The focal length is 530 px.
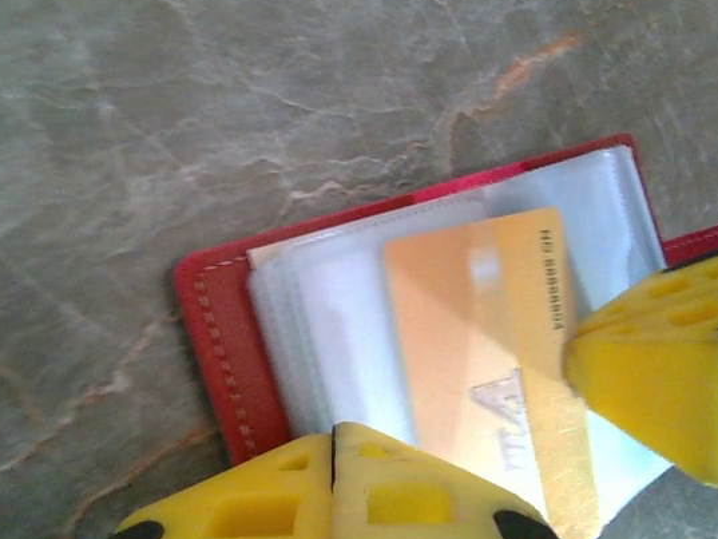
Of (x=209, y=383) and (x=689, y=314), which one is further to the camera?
(x=689, y=314)

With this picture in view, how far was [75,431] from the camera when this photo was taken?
82 mm

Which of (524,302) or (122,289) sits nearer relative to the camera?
(122,289)

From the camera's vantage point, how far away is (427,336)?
4.29 inches

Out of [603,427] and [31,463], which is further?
[603,427]

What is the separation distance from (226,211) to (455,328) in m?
0.053

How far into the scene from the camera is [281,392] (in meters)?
0.099

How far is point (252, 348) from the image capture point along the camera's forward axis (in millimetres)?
97

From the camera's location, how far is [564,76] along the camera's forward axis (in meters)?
0.172

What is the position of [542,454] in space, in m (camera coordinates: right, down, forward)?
(0.043, 0.043, 0.126)

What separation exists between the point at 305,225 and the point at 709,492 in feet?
0.603

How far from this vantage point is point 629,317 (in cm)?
13.1

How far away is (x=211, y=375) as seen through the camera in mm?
93

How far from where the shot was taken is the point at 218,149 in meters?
0.101

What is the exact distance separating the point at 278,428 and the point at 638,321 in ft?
0.287

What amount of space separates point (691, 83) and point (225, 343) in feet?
0.753

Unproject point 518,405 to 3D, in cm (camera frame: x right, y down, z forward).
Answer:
(3.6, 3.1, 12.2)

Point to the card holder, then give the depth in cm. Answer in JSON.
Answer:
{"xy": [215, 339], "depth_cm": 9.4}
